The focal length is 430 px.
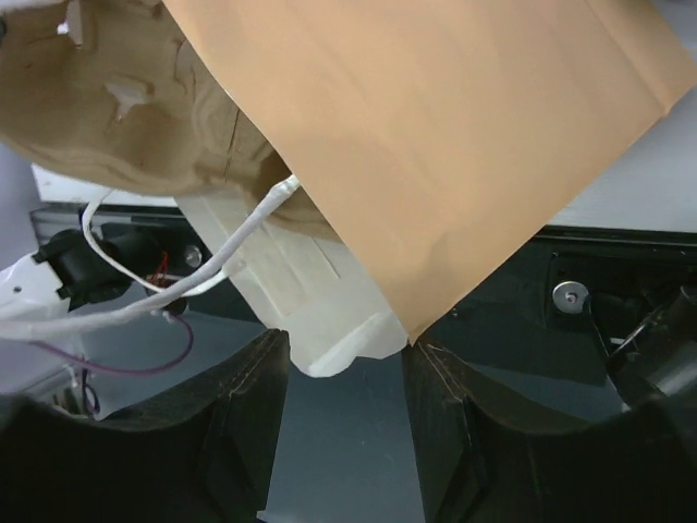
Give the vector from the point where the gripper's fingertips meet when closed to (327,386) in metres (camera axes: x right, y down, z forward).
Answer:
(-0.021, 0.137, 0.379)

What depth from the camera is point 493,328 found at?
417 millimetres

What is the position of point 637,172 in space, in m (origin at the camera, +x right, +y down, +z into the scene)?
(0.223, -0.067, 0.324)

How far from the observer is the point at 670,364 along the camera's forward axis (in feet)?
0.74

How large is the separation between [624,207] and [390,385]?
0.29 metres

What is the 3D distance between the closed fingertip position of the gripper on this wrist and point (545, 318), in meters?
0.31

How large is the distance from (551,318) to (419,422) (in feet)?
1.05

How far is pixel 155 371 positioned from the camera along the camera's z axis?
27.00 inches

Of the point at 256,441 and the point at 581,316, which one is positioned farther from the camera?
the point at 581,316

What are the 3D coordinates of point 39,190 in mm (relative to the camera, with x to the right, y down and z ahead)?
(-528, -120, 730)

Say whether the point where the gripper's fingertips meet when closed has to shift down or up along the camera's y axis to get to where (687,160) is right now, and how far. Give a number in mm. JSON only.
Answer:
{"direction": "up", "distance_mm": 91}

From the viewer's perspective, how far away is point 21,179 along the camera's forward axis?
0.71m

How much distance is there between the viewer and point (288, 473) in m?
0.61

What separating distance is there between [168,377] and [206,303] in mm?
193

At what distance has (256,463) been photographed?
9.7 centimetres

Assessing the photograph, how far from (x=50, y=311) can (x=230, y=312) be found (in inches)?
8.01

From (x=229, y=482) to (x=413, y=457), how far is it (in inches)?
18.61

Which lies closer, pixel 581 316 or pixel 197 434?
pixel 197 434

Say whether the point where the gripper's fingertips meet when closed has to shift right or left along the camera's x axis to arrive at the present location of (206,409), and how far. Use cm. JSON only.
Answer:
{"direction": "left", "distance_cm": 2.1}

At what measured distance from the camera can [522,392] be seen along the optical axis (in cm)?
42.7

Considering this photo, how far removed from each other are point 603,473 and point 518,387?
429 mm

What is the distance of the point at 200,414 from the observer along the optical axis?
6.9 centimetres

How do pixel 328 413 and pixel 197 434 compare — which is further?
pixel 328 413

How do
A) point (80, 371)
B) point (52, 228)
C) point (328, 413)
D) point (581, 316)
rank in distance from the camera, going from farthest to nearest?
point (80, 371)
point (52, 228)
point (328, 413)
point (581, 316)

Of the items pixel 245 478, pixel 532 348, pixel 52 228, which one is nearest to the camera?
pixel 245 478

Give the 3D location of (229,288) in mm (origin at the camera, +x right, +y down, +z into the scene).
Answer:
(-154, 37, 564)

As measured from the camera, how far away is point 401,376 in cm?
48.0
